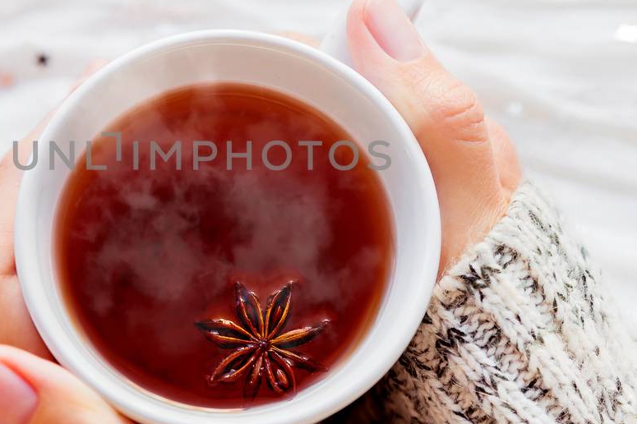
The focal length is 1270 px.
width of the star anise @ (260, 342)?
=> 2.9 cm
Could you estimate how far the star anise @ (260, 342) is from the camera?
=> 27.9 cm
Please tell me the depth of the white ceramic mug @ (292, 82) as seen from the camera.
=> 28.1 cm
